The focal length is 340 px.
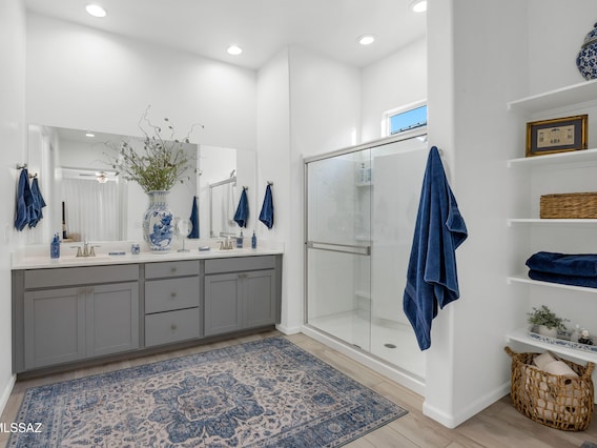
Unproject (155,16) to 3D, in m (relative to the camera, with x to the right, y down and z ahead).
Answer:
(-1.25, -1.81, 2.92)

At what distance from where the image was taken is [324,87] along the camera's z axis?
3688 millimetres

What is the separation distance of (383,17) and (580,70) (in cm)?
158

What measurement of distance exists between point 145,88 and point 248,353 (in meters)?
2.72

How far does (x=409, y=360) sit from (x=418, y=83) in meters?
2.56

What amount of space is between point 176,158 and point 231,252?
1.15 m

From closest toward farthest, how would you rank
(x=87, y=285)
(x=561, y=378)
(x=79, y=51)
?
(x=561, y=378) → (x=87, y=285) → (x=79, y=51)

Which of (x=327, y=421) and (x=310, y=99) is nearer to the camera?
(x=327, y=421)

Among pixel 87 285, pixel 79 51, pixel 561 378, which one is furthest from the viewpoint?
pixel 79 51

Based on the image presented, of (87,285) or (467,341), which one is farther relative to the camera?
(87,285)

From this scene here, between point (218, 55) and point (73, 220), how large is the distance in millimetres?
2205

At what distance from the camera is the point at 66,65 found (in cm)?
294

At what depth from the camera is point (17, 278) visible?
2321 millimetres

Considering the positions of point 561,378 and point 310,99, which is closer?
point 561,378

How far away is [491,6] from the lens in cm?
214

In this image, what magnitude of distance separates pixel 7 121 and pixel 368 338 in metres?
3.07

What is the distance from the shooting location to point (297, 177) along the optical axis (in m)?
3.48

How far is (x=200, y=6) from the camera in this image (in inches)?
110

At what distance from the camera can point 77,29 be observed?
9.81 feet

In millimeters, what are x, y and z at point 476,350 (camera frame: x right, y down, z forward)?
(1083, 772, 2104)

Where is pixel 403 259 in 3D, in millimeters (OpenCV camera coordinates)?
(820, 277, 2697)

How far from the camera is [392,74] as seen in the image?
3.65 m

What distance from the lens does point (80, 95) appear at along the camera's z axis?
3007 mm
